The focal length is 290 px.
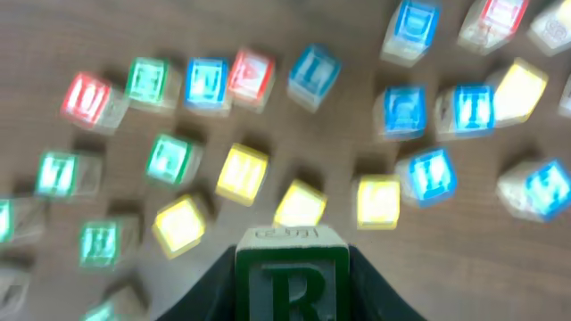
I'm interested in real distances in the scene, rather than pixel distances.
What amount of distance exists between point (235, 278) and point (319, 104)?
195mm

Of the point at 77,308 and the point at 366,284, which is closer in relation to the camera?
the point at 366,284

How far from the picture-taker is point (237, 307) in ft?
0.249

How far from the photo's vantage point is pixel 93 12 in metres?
0.256

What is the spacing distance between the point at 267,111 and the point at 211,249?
12.7cm

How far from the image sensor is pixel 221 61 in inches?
9.94

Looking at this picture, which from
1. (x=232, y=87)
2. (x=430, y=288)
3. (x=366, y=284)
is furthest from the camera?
(x=430, y=288)

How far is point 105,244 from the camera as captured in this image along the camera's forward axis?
0.218 meters

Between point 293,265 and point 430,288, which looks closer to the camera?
point 293,265

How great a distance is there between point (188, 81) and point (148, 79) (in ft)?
0.103

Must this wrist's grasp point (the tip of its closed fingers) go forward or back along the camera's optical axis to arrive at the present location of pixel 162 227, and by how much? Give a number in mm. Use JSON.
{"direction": "forward", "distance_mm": 123}

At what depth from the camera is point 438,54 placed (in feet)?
0.820

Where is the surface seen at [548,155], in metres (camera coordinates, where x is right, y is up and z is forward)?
(0.223, 0.004, 0.245)

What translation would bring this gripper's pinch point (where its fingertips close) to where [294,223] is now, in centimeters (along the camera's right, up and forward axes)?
(0.6, -1.3, 12.1)

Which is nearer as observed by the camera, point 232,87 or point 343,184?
point 232,87

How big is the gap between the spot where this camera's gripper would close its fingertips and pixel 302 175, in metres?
0.155

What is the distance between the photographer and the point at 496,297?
0.242m

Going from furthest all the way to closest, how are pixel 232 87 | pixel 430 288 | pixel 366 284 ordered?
pixel 430 288 > pixel 232 87 > pixel 366 284

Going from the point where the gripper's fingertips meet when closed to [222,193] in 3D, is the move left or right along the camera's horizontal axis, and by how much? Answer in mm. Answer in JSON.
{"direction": "left", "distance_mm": 55}

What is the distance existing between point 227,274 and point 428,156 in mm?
190

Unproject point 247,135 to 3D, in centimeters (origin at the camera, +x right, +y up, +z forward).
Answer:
(-3.4, 2.1, 25.0)

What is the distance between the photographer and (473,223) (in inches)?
9.61

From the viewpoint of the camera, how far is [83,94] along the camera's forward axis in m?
0.222

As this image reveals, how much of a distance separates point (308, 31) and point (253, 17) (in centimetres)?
4.9

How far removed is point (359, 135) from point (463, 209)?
0.109 metres

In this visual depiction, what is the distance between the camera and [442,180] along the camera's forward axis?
0.215 metres

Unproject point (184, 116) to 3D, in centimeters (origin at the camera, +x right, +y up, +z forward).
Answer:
(-9.0, 3.8, 25.1)
